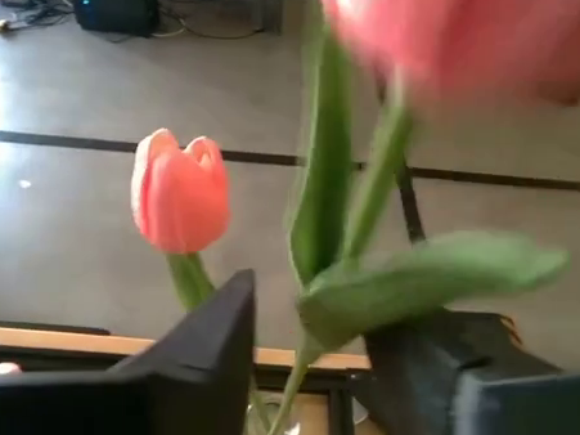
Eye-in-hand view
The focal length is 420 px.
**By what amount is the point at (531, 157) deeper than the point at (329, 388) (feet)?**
Around 5.9 ft, I think.

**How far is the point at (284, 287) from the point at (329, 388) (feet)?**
Just about 3.6 ft.

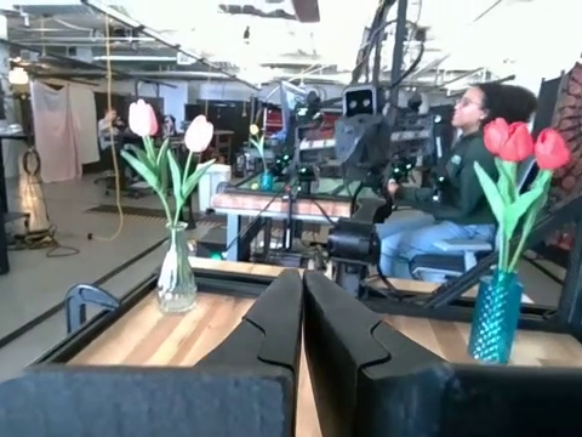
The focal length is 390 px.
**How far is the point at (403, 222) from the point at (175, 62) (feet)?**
Just about 13.5 ft.

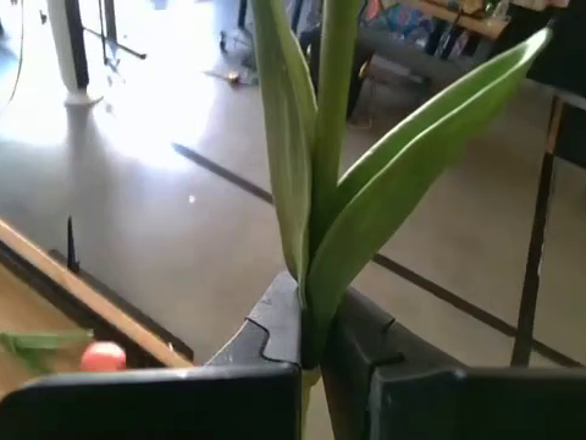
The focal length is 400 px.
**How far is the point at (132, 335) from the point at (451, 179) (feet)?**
Just about 8.3 ft.

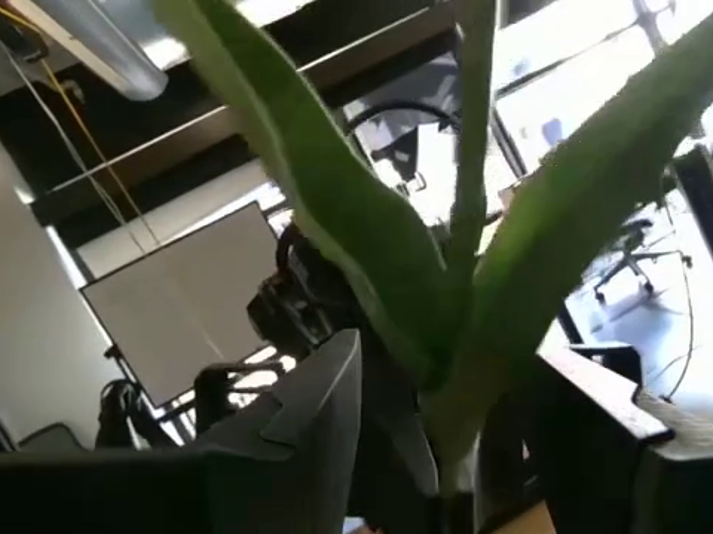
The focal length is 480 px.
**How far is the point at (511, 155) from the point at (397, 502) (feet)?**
Just about 12.6 ft.

